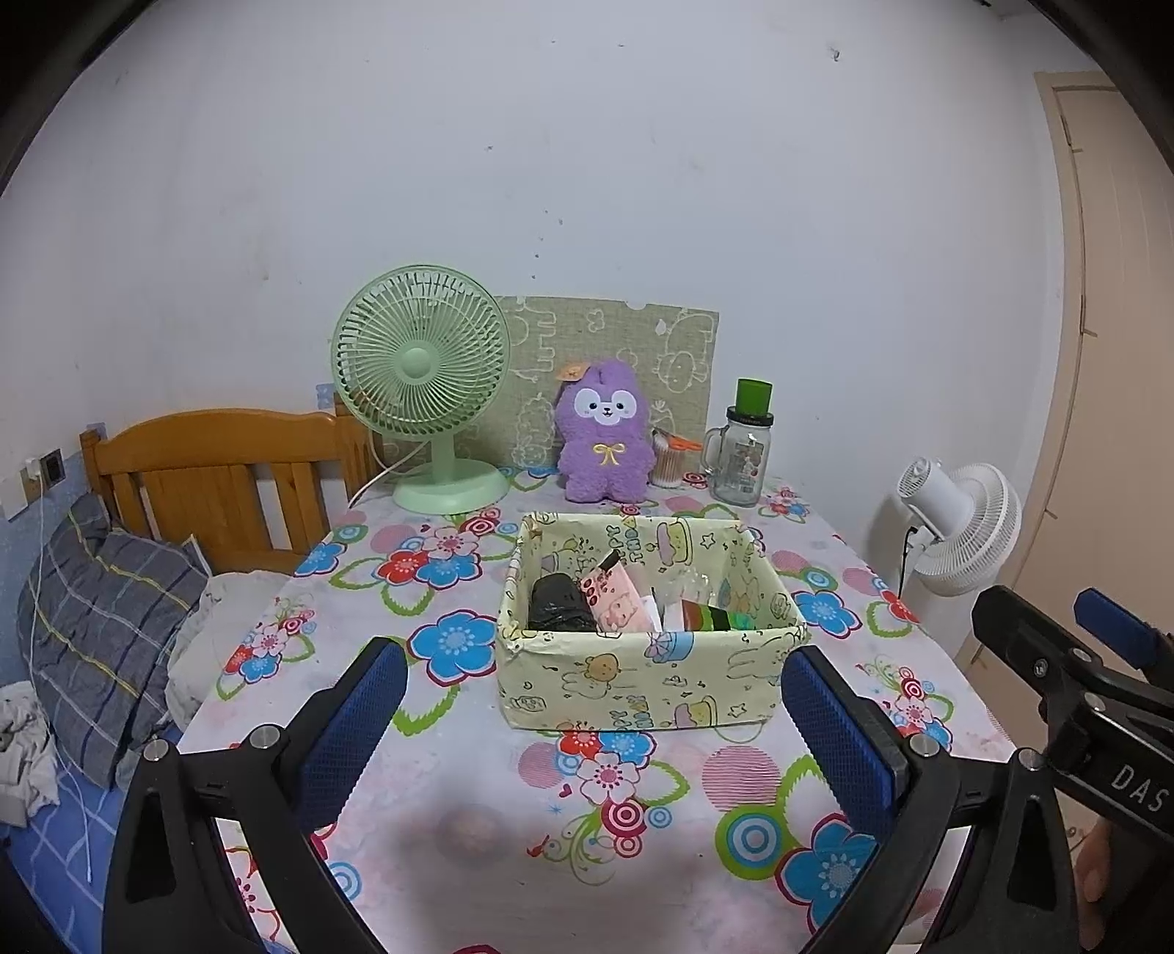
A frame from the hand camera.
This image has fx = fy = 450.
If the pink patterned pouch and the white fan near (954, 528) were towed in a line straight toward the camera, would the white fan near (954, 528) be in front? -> no
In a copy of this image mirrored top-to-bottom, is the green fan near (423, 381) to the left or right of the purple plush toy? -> left
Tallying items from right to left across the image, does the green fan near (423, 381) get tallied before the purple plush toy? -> no
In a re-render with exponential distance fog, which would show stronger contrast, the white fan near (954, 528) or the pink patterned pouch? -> the pink patterned pouch
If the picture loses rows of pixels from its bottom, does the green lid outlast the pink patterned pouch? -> yes
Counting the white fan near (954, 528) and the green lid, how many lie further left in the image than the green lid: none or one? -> none
